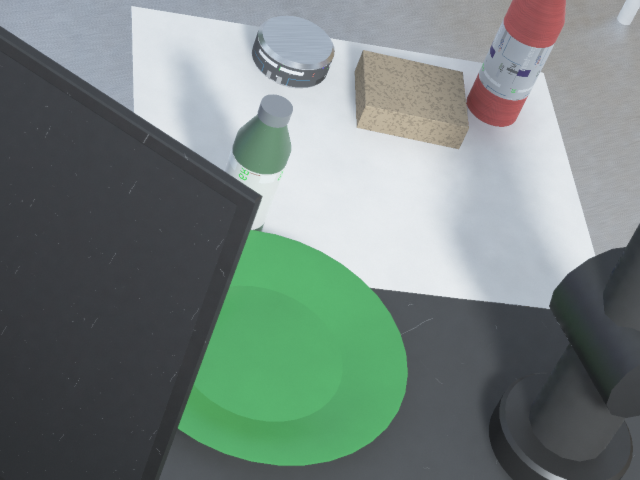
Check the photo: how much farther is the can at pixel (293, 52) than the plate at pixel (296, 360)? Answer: by 25 centimetres
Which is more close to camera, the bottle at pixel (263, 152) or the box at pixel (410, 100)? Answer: The bottle is closest.
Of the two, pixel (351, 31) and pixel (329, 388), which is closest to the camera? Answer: Pixel (329, 388), I think.
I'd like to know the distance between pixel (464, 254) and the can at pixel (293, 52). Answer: About 29 centimetres, straight-line.
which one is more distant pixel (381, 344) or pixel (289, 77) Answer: Pixel (289, 77) is more distant.
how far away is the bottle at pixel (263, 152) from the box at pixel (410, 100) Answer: They're about 29 centimetres apart.
